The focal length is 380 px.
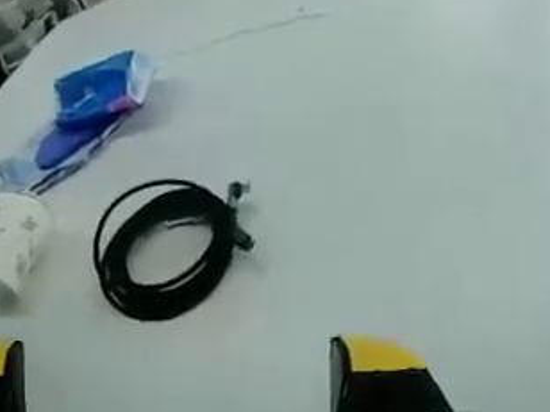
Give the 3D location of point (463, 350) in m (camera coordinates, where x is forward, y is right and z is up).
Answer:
(0.179, 0.109, -0.078)

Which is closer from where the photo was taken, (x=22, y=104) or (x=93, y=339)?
(x=93, y=339)

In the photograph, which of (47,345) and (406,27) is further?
(406,27)

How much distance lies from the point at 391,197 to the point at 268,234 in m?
0.09

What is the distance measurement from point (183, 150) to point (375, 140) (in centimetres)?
17.6

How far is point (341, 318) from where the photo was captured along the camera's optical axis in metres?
0.21

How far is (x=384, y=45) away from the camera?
38.7 cm

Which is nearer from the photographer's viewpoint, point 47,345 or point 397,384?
point 397,384

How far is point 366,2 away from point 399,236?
1.269 feet

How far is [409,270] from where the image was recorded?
220mm

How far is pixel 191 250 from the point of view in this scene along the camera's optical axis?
0.27m

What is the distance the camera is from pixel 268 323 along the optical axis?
218 mm

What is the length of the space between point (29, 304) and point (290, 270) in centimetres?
21.6

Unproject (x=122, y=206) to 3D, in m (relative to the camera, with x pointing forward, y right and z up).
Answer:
(0.314, -0.134, -0.001)

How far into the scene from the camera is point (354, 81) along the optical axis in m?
0.35

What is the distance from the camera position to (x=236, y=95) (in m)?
0.39

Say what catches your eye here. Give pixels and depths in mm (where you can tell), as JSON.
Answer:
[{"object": "cup", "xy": [9, 245], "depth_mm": 250}, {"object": "cable", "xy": [168, 243]}]

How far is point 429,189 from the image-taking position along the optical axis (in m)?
0.25
